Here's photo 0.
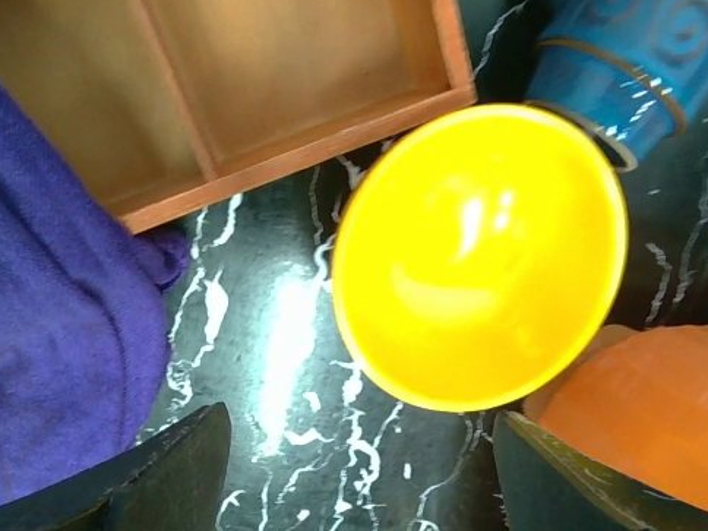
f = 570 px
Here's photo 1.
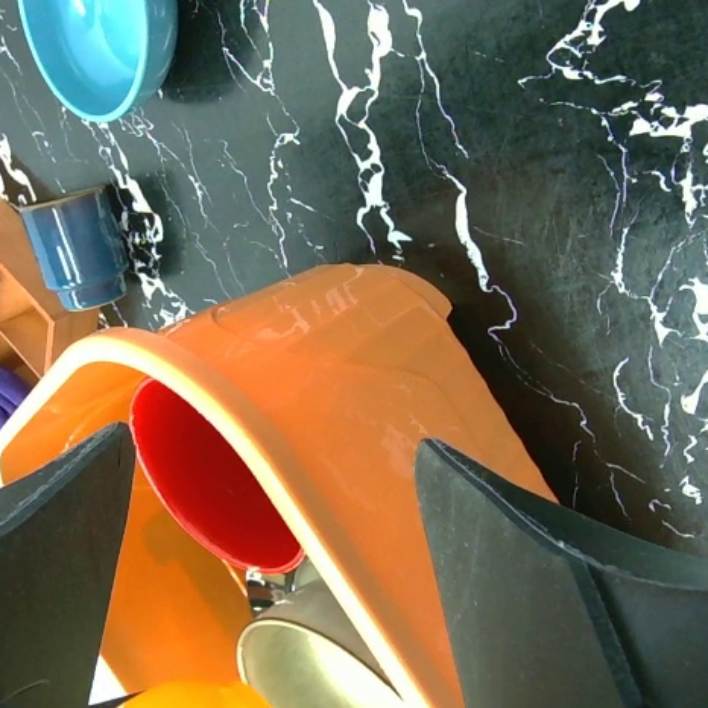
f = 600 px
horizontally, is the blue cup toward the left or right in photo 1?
Left
